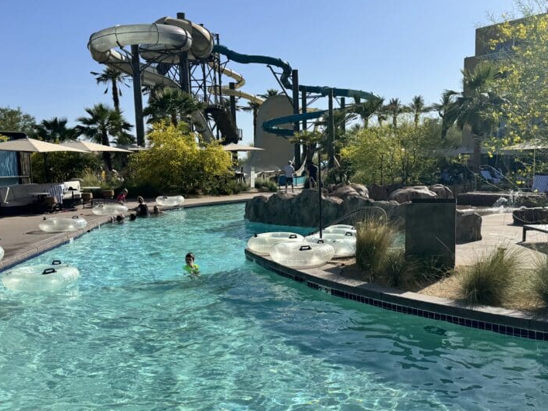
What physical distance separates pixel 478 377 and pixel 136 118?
98.2ft

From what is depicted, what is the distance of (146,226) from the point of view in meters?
16.3

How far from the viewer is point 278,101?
45807 millimetres

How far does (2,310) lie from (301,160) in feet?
115

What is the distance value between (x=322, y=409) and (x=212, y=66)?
4430 centimetres

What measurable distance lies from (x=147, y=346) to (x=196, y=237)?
26.5ft

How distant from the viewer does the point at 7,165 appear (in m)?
25.2

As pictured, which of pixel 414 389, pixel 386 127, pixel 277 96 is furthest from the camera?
pixel 277 96

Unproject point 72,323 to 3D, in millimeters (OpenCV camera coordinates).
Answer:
(-2762, 1638, 7073)

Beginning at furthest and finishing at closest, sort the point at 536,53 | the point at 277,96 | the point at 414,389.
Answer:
the point at 277,96, the point at 536,53, the point at 414,389

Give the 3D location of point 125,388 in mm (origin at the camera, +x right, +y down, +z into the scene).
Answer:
(-1474, 1824, 5020)

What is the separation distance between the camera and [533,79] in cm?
670

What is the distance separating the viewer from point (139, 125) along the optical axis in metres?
32.2

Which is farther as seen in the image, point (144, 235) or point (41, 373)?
point (144, 235)

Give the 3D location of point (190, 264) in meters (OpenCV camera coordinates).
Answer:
(-1.51, 1.09, 9.32)

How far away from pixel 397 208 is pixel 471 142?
27961mm

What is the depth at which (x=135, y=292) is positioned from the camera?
860 cm

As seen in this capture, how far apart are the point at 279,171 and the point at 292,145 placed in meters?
6.83

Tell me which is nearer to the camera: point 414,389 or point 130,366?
point 414,389

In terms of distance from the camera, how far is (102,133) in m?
29.9

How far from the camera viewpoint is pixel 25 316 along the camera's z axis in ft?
24.2

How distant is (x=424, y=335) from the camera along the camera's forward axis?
601 cm

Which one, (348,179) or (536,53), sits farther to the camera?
(348,179)
